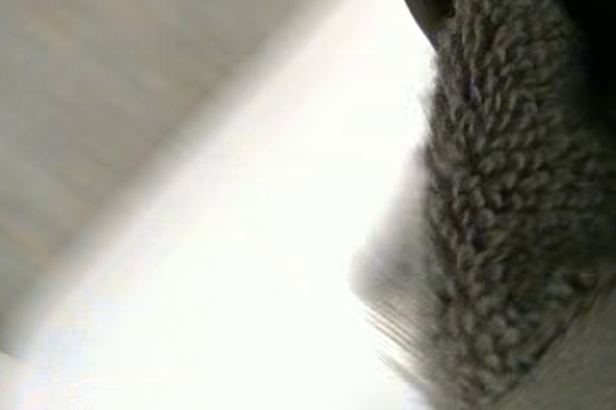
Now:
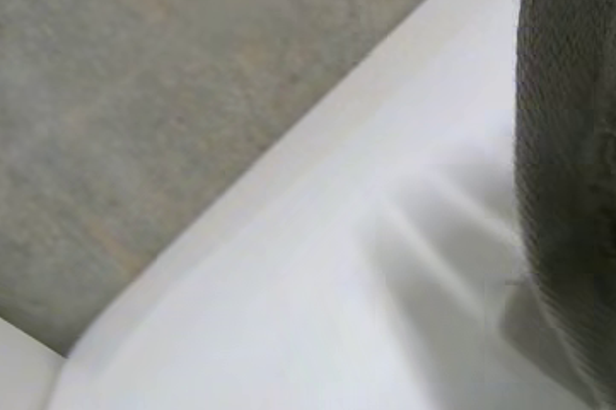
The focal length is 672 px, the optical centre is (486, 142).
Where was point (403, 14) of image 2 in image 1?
[303, 30]
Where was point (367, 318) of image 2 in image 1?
[310, 331]
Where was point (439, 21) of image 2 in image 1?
[338, 48]
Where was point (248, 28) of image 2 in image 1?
[161, 51]
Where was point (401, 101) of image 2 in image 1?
[313, 132]
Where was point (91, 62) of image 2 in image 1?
[13, 92]
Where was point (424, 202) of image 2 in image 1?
[343, 237]
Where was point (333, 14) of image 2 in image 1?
[239, 34]
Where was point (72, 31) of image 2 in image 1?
out of view
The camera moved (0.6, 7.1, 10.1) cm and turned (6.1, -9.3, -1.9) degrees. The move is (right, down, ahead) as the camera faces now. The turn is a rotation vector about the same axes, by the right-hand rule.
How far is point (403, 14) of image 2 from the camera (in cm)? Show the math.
In image 1: (303, 30)
Lens distortion: small
With the camera's turn undone = (303, 30) rotated by (-6.1, 9.3, 1.9) degrees = (420, 101)
Parallax in y = 101 - 14 = 87 px
Pixels from centre = 101 - 142 = -41 px
Depth = (focal length * move down - pixels from centre * move ahead) / parallax = (672 * 7.1 - (-41) * 10.1) / 87 = (4771.2 - (-414.1)) / 87 = 5185.3 / 87 = 59.6 cm
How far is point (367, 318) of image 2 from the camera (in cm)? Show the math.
In image 1: (310, 331)
Lens distortion: small
With the camera's turn undone = (310, 331) rotated by (-6.1, 9.3, 1.9) degrees = (411, 400)
Parallax in y = 400 - 318 = 82 px
Pixels from centre = 400 - 142 = 258 px
Depth = (focal length * move down - pixels from centre * move ahead) / parallax = (672 * 7.1 - 258 * 10.1) / 82 = (4771.2 - 2605.8) / 82 = 2165.4 / 82 = 26.4 cm
